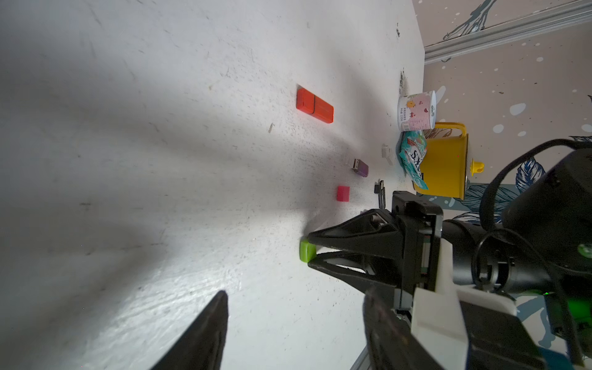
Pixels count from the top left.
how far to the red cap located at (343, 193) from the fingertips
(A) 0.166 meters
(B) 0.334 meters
A
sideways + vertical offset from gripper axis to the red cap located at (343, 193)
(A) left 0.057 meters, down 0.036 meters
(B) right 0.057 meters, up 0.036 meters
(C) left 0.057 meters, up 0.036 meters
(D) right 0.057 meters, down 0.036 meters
D
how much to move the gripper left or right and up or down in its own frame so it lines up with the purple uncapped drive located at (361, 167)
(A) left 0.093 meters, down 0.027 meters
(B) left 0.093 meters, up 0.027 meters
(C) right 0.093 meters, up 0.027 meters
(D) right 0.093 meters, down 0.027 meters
D
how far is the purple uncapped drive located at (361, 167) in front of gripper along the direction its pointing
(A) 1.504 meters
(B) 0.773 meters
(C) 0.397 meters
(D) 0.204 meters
D
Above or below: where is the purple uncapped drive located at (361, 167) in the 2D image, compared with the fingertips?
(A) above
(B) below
A
